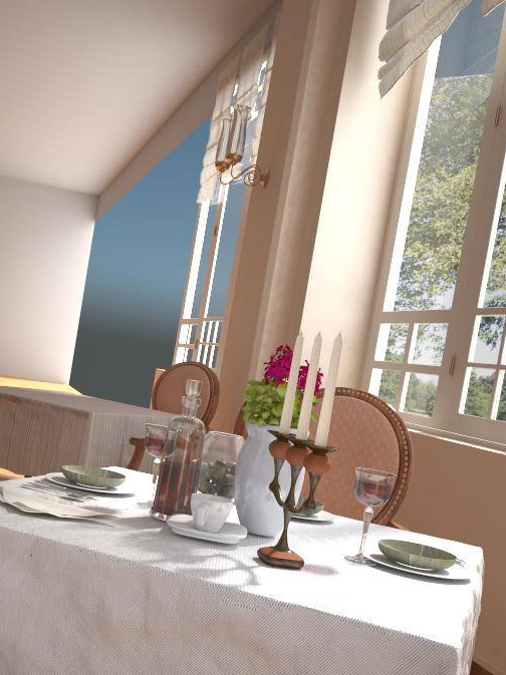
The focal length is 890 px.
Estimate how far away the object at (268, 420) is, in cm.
140.4
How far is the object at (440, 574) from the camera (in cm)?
135.5
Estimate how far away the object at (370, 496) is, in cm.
131.5
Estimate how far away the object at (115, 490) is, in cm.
160.6
